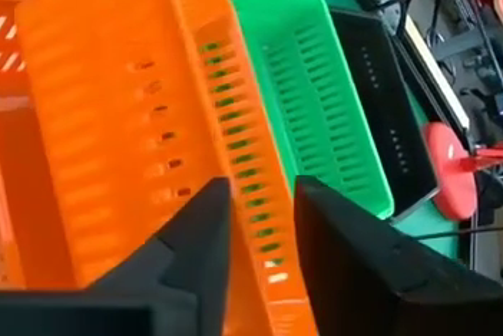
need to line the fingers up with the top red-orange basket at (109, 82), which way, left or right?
Left.

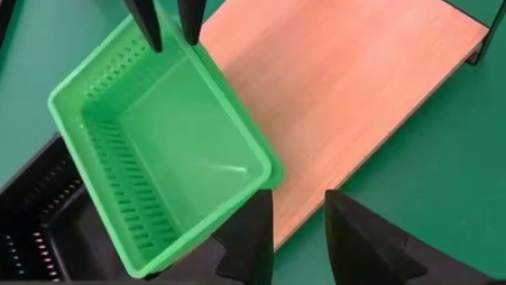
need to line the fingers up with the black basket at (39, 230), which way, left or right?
Left.

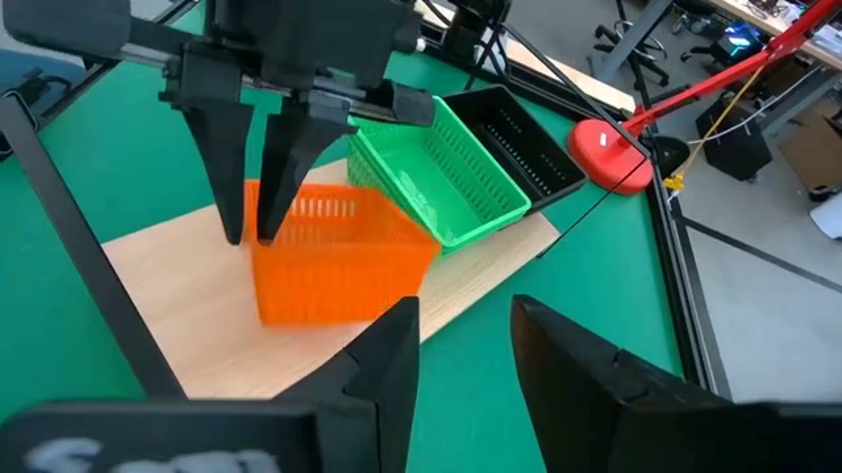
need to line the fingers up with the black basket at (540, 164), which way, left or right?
Right.

